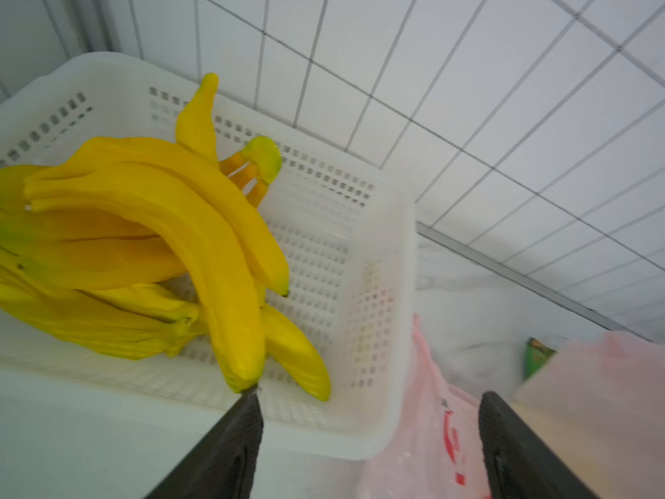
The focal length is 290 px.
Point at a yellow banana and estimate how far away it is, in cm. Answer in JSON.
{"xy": [195, 127], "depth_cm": 25.7}
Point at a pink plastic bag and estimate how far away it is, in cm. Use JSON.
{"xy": [441, 425], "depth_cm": 34.2}
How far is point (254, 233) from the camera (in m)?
0.264
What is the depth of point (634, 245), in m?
0.433
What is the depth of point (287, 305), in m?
0.331
